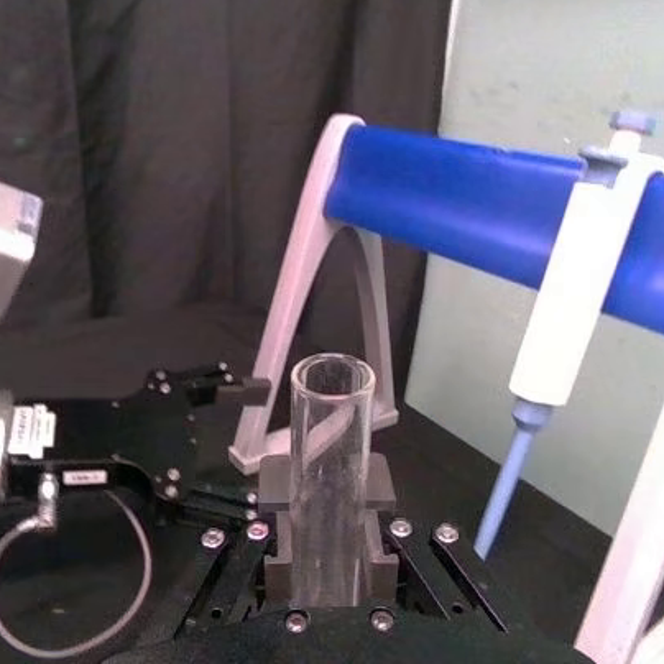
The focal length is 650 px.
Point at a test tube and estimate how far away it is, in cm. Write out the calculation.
Position in the image: (331, 421)
Edges: (291, 480), (365, 481)
Size in pixels = √((365 − 291)² + (481 − 480)²) = 74 px
Actual size ≈ 1.6 cm
Depth = focal length × actual size ÷ size in pixels = 650 × 1.6 ÷ 74 = 14.1 cm
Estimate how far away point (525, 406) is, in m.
0.309
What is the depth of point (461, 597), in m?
0.121
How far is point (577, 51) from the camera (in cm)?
74.1
